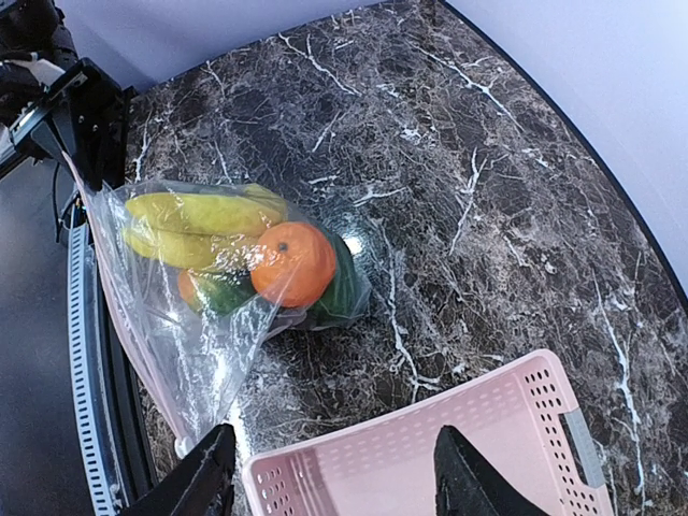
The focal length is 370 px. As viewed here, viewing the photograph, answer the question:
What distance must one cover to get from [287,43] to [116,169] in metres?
0.534

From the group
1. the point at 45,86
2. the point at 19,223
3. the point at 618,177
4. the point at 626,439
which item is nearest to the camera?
the point at 45,86

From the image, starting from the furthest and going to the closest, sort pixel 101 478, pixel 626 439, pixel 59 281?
pixel 59 281
pixel 101 478
pixel 626 439

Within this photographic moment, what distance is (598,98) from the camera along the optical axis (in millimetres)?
403

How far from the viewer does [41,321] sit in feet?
1.560

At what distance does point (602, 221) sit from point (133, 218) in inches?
20.84

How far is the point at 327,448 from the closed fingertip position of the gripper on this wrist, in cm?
29.4

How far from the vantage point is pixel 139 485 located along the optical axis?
0.358 metres

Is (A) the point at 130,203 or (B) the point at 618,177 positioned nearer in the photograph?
(A) the point at 130,203

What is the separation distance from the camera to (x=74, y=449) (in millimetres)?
382

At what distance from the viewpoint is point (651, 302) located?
342 mm

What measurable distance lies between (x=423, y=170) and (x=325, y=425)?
1.101ft

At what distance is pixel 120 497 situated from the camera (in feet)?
1.141

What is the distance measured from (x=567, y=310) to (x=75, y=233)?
0.747 meters

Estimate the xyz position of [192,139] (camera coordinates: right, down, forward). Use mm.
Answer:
(-238, -202, 570)

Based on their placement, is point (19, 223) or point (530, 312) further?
point (19, 223)

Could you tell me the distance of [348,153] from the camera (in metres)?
0.499

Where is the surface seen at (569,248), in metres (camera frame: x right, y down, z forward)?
(0.291, -0.012, 0.391)

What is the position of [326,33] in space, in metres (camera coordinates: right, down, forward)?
(-0.015, -0.445, 0.637)

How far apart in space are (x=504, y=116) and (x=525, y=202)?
0.506 feet

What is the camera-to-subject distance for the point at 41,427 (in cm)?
40.1

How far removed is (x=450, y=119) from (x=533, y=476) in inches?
18.71

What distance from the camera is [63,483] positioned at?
0.362 meters

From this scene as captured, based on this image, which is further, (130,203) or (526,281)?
(526,281)

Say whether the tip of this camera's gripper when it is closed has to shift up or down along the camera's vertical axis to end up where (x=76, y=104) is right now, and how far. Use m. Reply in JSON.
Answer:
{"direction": "up", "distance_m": 0.179}

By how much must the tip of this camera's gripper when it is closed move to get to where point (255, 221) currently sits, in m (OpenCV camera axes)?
(-0.066, -0.083, 0.208)

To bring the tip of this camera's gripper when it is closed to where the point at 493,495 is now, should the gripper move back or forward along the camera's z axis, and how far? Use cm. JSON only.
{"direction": "back", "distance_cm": 3.5}
